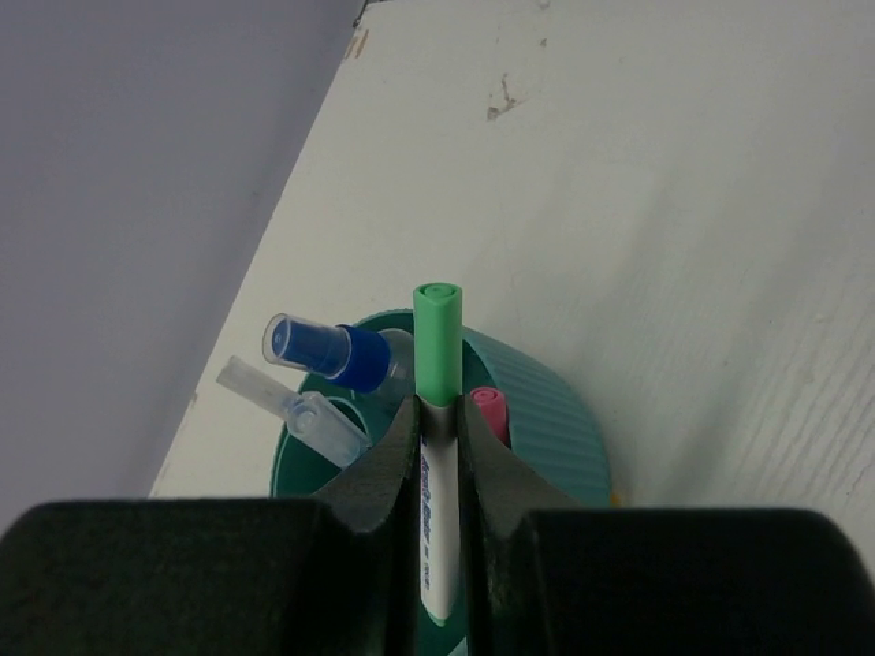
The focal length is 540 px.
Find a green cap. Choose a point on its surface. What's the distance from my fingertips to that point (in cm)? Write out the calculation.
Where the fingertips would meet: at (443, 401), depth ≈ 14.9 cm
Green cap: at (438, 319), depth ≈ 13.3 cm
Forward = object depth - fingertip depth = 13.3 - 14.9 = -1.6 cm
Right of the fingertips ≈ -0.1 cm
Down from the fingertips ≈ -2.2 cm
Distance = √(forward² + right² + down²) = √((-1.6)² + (-0.1)² + (-2.2)²) = 2.7 cm
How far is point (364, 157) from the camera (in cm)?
46.6
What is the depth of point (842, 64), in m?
0.231
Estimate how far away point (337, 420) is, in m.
0.170
